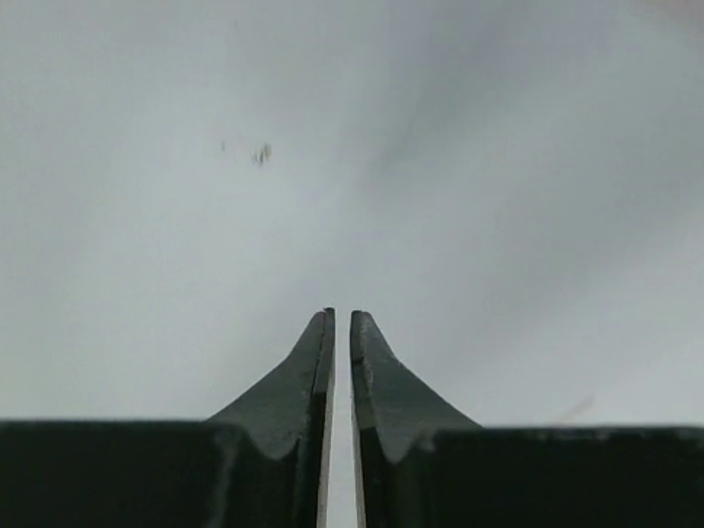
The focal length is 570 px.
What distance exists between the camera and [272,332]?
225mm

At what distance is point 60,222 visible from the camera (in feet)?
0.755

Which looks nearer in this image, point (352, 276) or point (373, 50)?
point (373, 50)

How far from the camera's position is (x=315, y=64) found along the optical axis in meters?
0.170

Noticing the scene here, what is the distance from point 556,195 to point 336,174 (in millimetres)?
69

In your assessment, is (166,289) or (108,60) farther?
(166,289)

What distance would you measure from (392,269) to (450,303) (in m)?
0.023

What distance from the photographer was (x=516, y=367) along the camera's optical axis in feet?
0.658

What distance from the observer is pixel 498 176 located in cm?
17.0

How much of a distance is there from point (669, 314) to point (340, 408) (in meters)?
0.126

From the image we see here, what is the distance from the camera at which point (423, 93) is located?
0.541 feet

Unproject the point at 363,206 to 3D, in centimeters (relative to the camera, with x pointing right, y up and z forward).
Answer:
(0.4, 1.9, 18.8)

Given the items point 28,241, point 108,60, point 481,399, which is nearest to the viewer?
point 108,60

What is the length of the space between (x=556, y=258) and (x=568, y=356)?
3.7 centimetres

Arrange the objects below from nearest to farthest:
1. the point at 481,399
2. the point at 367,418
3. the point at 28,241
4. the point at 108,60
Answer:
the point at 367,418
the point at 108,60
the point at 481,399
the point at 28,241

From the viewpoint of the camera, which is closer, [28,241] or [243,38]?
[243,38]

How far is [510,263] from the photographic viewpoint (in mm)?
182

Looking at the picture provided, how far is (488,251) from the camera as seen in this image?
182mm

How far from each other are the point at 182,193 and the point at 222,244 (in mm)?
24

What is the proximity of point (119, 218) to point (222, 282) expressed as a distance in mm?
48

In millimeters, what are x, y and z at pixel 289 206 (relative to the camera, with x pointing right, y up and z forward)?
(-22, 20, 196)

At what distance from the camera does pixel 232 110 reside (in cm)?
18.5

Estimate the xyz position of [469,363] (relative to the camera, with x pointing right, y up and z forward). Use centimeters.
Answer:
(4.2, -3.6, 20.5)
